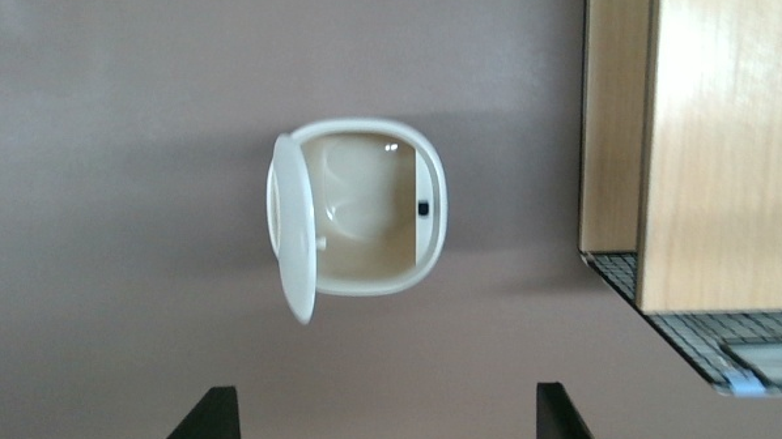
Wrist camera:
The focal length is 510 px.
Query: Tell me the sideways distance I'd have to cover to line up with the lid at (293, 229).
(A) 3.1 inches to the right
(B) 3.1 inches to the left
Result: B
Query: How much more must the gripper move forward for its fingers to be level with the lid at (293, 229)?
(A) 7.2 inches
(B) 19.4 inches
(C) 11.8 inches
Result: A
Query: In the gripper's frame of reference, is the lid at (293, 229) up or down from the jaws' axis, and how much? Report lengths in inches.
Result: 0.6 inches up
